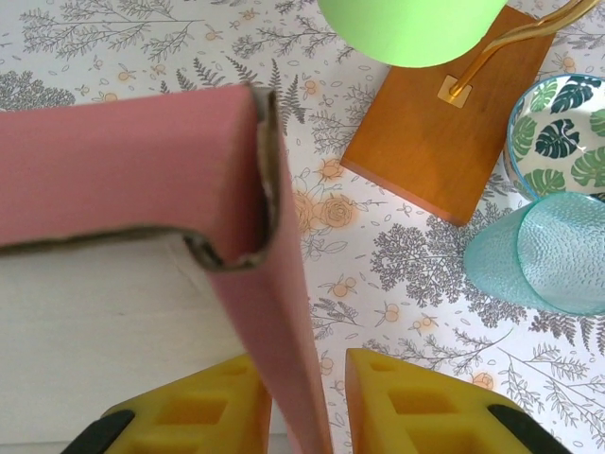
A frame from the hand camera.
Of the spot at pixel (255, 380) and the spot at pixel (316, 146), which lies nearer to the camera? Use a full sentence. Between the spot at pixel (255, 380) and the spot at pixel (316, 146), the lens is nearest to the spot at pixel (255, 380).
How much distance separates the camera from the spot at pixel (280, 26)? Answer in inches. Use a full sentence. The distance from the camera to the spot at pixel (280, 26) is 13.9 inches.
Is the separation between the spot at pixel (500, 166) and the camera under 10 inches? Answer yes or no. no
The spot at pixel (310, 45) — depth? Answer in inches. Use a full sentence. Looking through the camera, the spot at pixel (310, 45) is about 13.8 inches away.
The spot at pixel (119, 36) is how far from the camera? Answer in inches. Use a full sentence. The camera sees the spot at pixel (119, 36) at a depth of 13.6 inches.
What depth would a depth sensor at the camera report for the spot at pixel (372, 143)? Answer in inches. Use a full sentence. From the viewpoint of this photo, the spot at pixel (372, 143) is 12.5 inches away.
